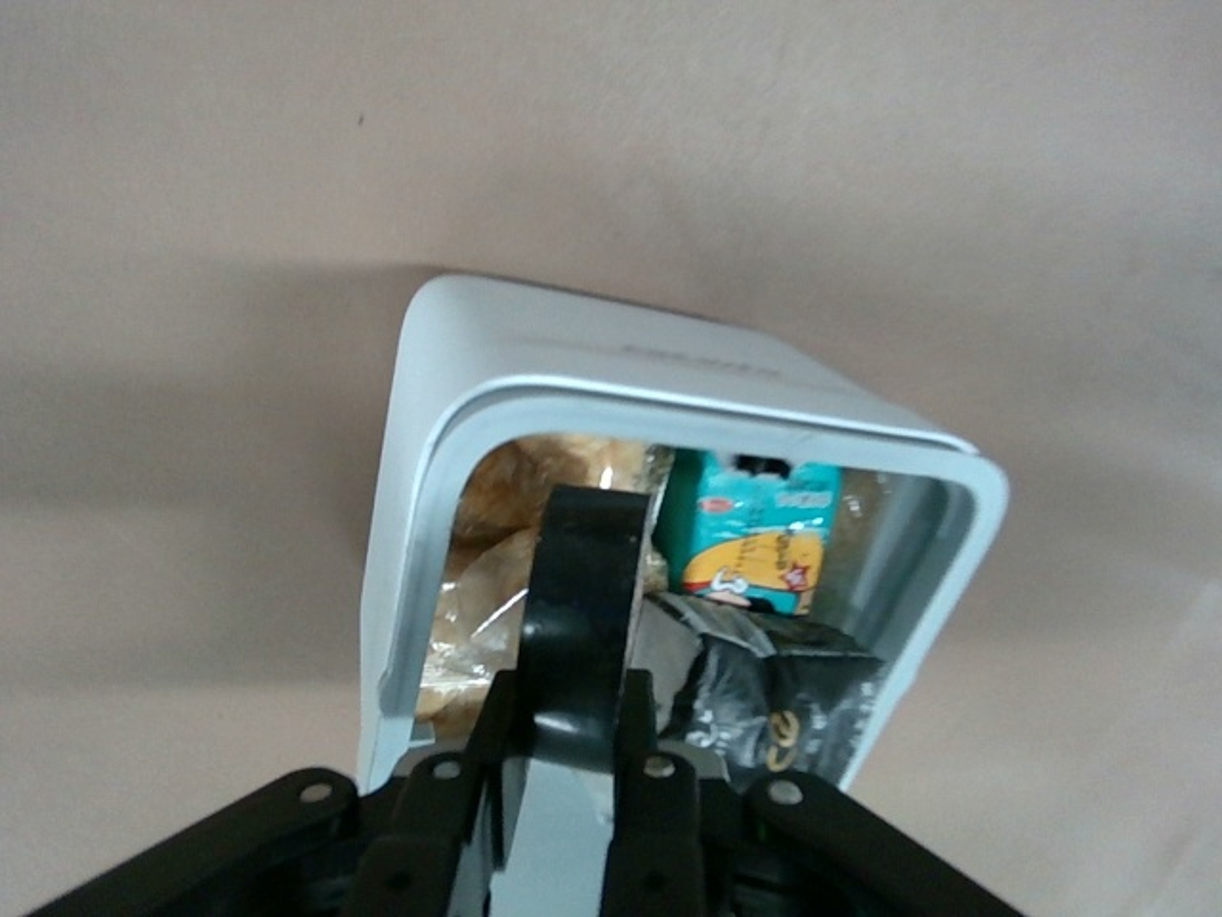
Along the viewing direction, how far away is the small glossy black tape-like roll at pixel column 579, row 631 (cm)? Roughly 13.4 cm
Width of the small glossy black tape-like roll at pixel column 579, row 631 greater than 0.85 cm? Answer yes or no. Yes
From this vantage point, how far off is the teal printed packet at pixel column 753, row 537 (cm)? Roughly 19.0 cm
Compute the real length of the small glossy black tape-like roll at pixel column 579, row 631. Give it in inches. Roughly 2.0 in
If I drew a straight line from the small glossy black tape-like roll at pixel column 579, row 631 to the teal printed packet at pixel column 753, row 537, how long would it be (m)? Roughly 0.070 m
